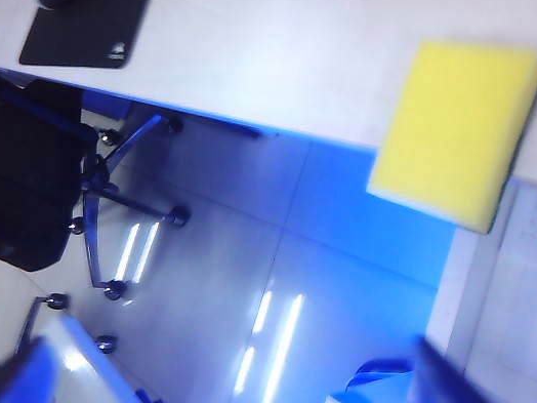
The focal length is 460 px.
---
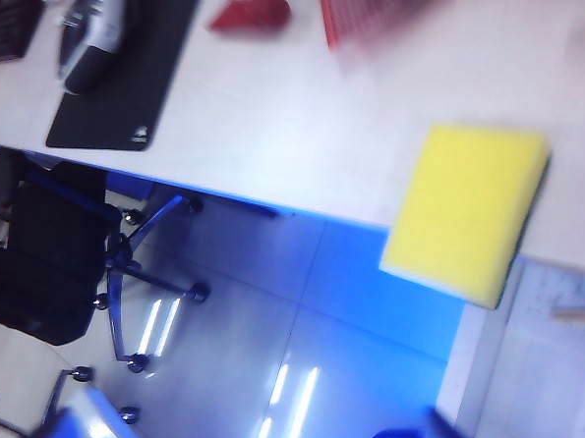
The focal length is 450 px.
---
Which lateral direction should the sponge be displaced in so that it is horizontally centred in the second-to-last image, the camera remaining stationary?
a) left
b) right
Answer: a
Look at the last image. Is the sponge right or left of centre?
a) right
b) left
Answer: a
